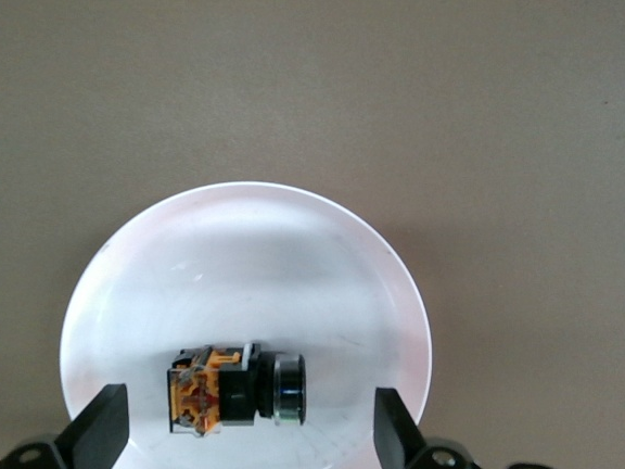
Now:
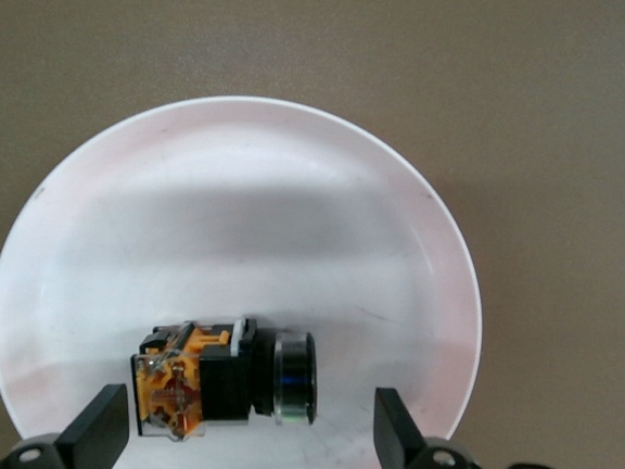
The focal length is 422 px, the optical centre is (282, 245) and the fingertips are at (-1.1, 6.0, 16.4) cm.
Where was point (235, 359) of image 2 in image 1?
[245, 373]
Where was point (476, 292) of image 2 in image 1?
[426, 324]
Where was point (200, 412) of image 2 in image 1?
[217, 414]
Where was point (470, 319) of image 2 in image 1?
[423, 346]
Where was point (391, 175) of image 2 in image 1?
[360, 235]
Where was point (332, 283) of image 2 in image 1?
[318, 316]
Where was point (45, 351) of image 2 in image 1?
[96, 367]
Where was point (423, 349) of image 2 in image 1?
[389, 369]
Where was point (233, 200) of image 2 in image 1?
[244, 252]
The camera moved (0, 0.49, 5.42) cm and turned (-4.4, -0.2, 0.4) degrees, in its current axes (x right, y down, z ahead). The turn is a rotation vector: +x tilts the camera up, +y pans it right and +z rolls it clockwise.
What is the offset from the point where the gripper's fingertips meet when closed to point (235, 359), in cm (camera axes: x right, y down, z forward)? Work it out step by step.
Same point in image 1: (245, 373)
Lens distortion: small
Without the rotation = (245, 373) rotated by (4.4, 0.2, -0.4) degrees = (248, 339)
Parallax in y = 339 - 359 = -20 px
Pixels from centre = 339 - 245 = 94 px
Depth = (focal length * move down - pixels from centre * move ahead) / parallax = (422 * 0.49 - 94 * 5.42) / (-20) = (206.78 - 509.48) / (-20) = -302.7 / (-20) = 15.1 cm
Right of the camera = (x - centre x) * depth / focal length = (235 - 282) * 15.1 / 422 = -1.7 cm
Down from the camera = (y - centre y) * depth / focal length = (359 - 245) * 15.1 / 422 = 4.1 cm
From the fingertips = (right, down, depth) - fingertips = (-1.7, 4.1, 15.1) - (-1.1, 6.0, 16.4) = (-0.6, -1.9, -1.3) cm
Between the fingers? no
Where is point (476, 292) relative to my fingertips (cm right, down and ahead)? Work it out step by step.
Same point in image 1: (426, 324)
Lens distortion: small
Without the rotation = (426, 324) rotated by (4.4, 0.2, -0.4) degrees = (426, 290)
Parallax in x = 426 - 476 = -50 px
Pixels from centre = 426 - 282 = 144 px
Depth = (focal length * move right - pixels from centre * move ahead) / parallax = (422 * 0 - 144 * 5.42) / (-50) = (0 - 780.48) / (-50) = -780.48 / (-50) = 15.6 cm
Right of the camera = (x - centre x) * depth / focal length = (476 - 282) * 15.6 / 422 = 7.2 cm
Down from the camera = (y - centre y) * depth / focal length = (292 - 245) * 15.6 / 422 = 1.7 cm
From the fingertips = (right, down, depth) - fingertips = (7.2, 1.7, 15.6) - (-1.1, 6.0, 16.4) = (8.3, -4.3, -0.8) cm
Between the fingers? no
